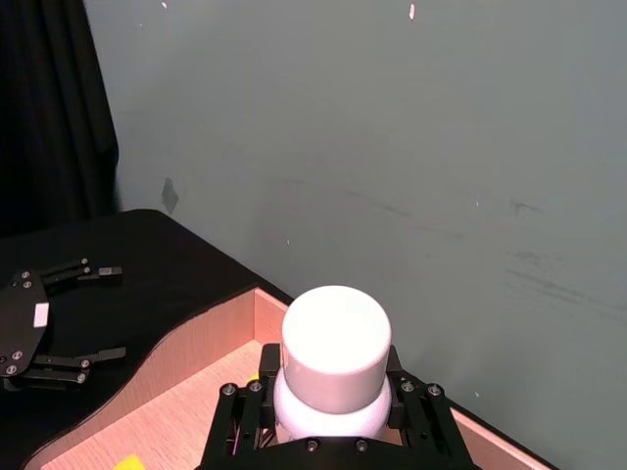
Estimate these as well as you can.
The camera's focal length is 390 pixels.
How far from the camera would you say the spot at pixel x=369, y=284 is?
Answer:
18.1 inches
Depth estimate for the spot at pixel x=412, y=109, please.
Answer:
14.1 inches
Camera-to-spot at pixel x=113, y=150 range?
Answer:
34.5 inches
Judging from the image, how far is the spot at pixel x=292, y=331 from the spot at pixel x=430, y=352?
Answer:
13.7 inches
